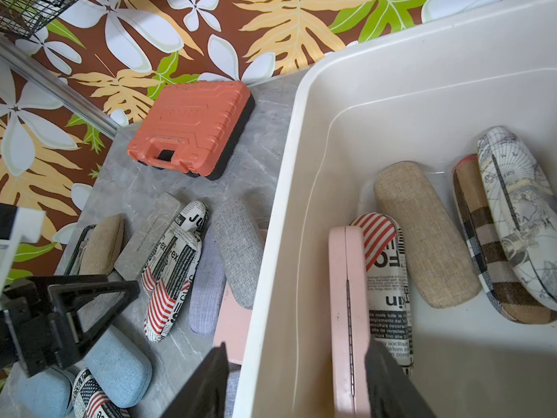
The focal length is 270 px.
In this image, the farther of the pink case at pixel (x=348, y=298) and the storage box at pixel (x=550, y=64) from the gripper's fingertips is the storage box.
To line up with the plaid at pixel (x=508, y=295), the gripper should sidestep right.
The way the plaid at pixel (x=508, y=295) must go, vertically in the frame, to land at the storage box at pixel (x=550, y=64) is up.
